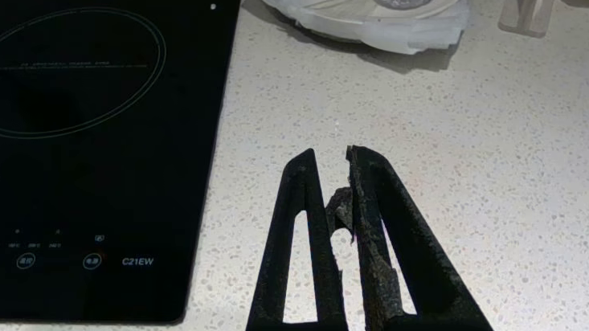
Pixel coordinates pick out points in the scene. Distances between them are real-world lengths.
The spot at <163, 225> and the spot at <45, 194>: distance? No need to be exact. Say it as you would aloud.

ninety-seven millimetres

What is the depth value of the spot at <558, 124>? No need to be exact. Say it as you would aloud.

four hundred nine millimetres

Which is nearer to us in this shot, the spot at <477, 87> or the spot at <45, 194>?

the spot at <45, 194>

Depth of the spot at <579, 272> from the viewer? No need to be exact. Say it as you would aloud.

three hundred twenty-five millimetres

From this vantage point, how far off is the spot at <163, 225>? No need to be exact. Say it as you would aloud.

three hundred fifty-nine millimetres

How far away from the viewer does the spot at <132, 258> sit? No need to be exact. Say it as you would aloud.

three hundred forty-three millimetres

